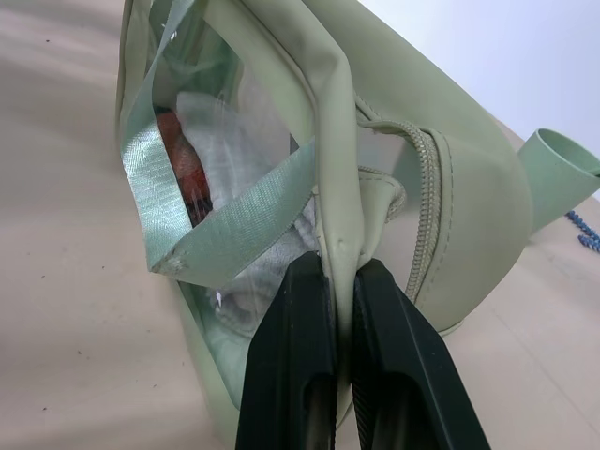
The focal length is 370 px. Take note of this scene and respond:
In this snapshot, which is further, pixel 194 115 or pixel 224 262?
pixel 194 115

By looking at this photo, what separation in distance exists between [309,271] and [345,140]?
0.04 m

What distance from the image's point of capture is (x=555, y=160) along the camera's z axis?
0.971 ft

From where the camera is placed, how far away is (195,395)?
17.4 cm

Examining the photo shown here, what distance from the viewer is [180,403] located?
170mm

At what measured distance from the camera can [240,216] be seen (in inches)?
4.44

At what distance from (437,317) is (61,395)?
6.18 inches

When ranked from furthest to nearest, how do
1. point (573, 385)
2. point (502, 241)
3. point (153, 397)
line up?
point (573, 385) → point (153, 397) → point (502, 241)

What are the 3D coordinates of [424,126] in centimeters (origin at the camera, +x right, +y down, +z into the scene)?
(3.8, -2.9, 10.9)

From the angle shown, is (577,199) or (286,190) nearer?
(286,190)

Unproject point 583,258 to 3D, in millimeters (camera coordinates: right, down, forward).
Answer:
(323, 37, 410)

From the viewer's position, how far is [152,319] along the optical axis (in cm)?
19.3

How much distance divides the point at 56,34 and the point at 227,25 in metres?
0.31

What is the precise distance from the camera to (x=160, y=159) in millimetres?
166

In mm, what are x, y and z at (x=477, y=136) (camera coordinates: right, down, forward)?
(53, -26, 107)

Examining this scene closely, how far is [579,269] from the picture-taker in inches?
15.34

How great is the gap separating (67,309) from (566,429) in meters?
0.31

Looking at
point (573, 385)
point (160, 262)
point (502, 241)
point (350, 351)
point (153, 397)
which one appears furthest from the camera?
point (573, 385)

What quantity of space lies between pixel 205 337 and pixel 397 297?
13.2 centimetres

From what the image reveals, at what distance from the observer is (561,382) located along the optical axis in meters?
0.27

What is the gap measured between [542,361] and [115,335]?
0.29 meters

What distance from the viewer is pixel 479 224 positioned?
9.8cm

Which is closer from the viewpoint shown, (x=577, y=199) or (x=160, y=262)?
(x=160, y=262)
